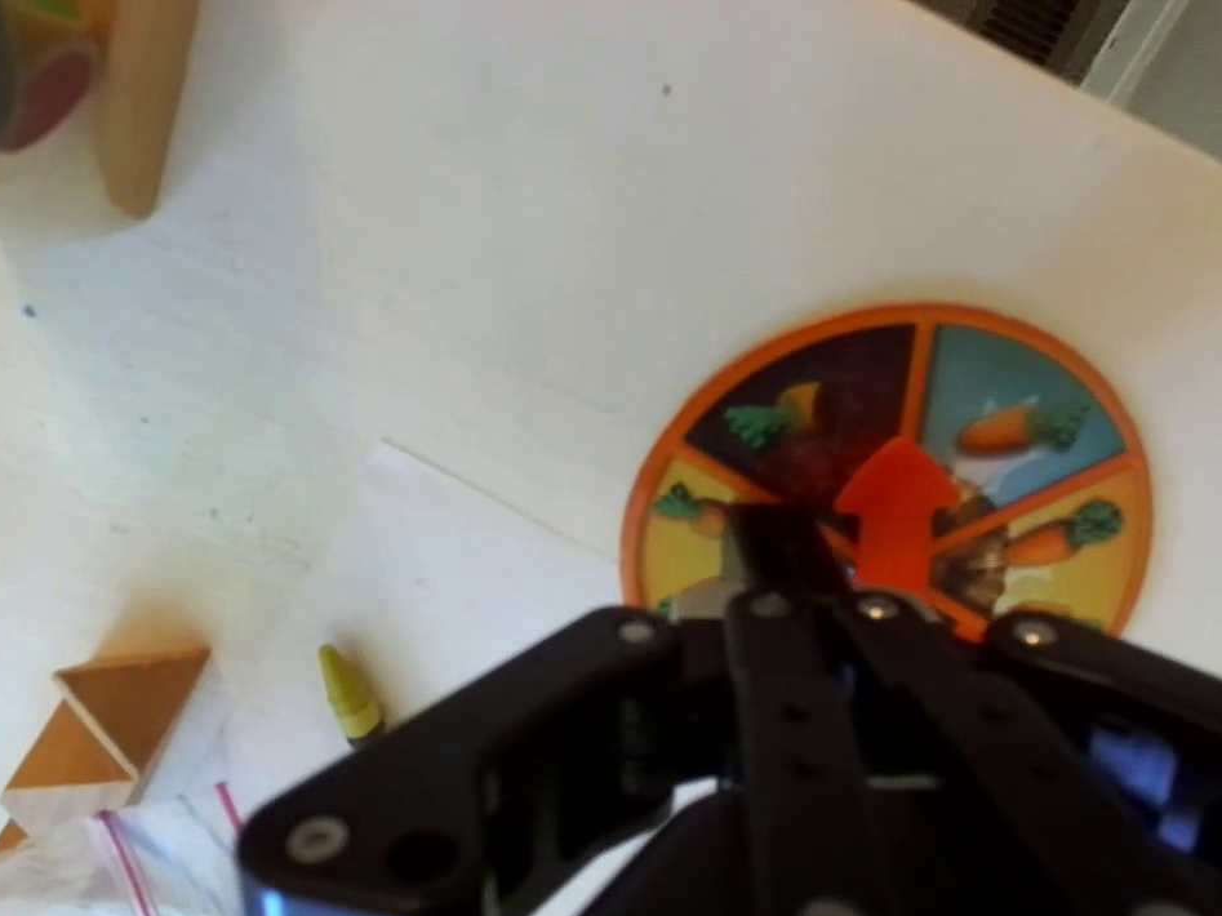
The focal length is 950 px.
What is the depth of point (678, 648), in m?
0.12
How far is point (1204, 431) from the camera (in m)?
0.16
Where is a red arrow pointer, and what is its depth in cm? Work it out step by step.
Position in the image: (897, 488)
Opposite edges: (839, 493), (932, 528)
Span in the image = √((932 − 839)² + (528 − 493)²) = 99 px
Actual span ≈ 1.8 cm
Distance from the camera = focal length × actual span / span in the image = 950 × 1.8 / 99 = 17.3 cm
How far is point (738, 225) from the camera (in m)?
0.15
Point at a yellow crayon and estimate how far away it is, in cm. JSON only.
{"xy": [352, 701], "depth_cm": 18.0}
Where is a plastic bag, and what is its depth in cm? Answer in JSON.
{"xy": [128, 868], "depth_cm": 15.8}
